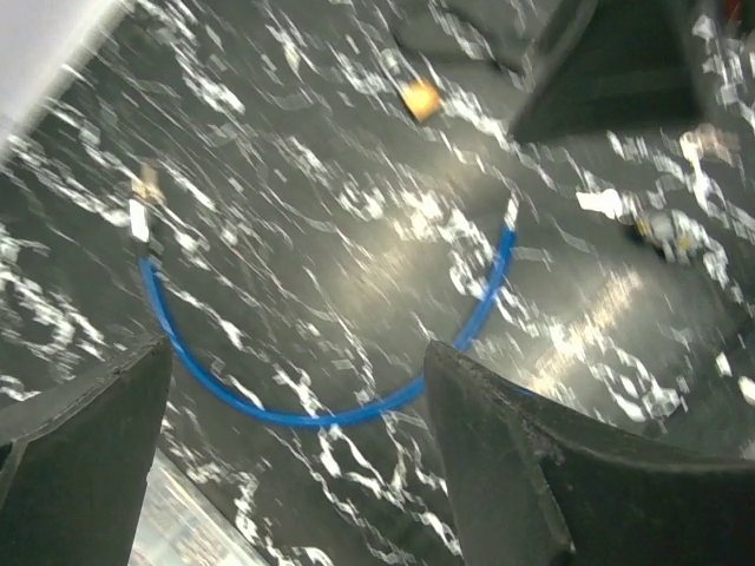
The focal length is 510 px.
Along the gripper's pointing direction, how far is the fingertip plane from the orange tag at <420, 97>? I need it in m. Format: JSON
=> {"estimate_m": 0.379}
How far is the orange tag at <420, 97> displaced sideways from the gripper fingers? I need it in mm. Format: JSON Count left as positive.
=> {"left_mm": -118}
